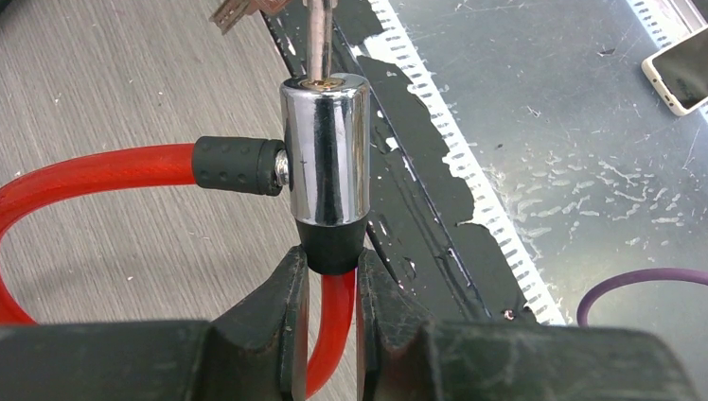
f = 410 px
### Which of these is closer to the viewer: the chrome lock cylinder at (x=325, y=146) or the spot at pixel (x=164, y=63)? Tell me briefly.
The closer one is the chrome lock cylinder at (x=325, y=146).

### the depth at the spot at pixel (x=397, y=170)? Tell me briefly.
Around 358 mm.

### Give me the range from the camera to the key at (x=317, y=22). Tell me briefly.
Depth: 103 mm.

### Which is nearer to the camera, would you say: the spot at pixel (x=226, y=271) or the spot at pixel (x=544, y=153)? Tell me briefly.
The spot at pixel (x=226, y=271) is in front.

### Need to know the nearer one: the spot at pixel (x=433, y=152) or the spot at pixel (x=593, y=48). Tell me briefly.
the spot at pixel (x=433, y=152)

